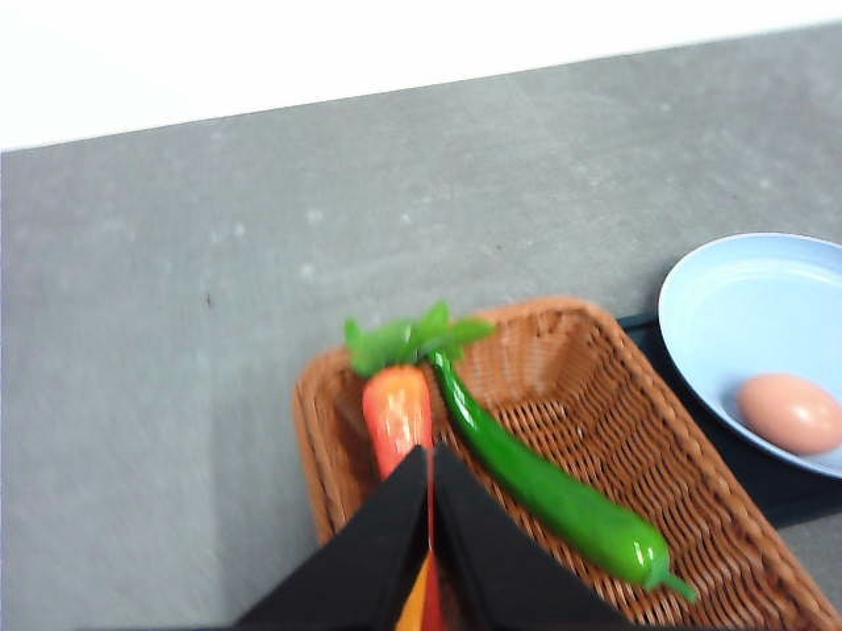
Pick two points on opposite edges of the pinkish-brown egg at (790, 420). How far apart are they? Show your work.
Actual span ~ 4.6 cm
Opposite edges: (790, 375), (790, 451)
Span in pixels = 451 - 375 = 76 px
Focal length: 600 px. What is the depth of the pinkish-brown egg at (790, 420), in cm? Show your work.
Distance from the camera = focal length * actual span / span in pixels = 600 * 4.6 / 76 = 36.3 cm
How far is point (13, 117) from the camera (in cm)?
60.3
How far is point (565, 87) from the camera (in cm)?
70.2
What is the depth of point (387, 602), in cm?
7.2
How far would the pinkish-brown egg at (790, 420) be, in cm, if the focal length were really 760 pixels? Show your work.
Distance from the camera = focal length * actual span / span in pixels = 760 * 4.6 / 76 = 46.0 cm
